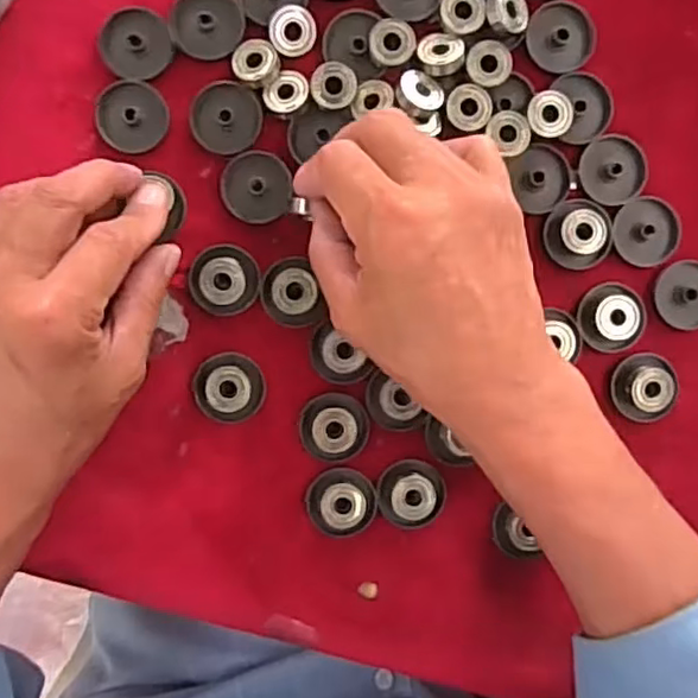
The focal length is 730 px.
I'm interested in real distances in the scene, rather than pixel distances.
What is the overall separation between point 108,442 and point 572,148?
0.868 feet

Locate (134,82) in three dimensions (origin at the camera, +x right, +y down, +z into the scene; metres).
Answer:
(-0.100, -0.125, 0.343)

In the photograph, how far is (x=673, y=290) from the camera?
0.359m

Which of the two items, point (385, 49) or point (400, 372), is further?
point (385, 49)

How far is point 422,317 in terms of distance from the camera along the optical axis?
26.6 centimetres

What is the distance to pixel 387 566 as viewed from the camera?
36.4cm

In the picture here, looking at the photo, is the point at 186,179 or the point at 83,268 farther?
the point at 186,179

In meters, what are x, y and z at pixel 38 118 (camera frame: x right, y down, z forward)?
(-0.150, -0.112, 0.353)

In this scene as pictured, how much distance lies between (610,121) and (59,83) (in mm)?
264

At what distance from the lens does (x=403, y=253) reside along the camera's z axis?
255mm

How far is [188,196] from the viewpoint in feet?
1.141

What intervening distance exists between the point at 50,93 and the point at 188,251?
0.329ft

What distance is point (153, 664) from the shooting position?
1.466 ft

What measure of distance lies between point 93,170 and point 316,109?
0.108 m

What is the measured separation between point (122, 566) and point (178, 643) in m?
0.119

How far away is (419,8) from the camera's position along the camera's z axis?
0.348 metres

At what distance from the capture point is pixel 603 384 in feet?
1.172

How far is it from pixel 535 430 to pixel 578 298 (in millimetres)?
104

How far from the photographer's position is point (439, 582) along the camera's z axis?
1.209 ft

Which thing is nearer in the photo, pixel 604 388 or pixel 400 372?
pixel 400 372

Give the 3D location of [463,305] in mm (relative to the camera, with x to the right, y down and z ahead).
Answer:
(42, -16, 267)
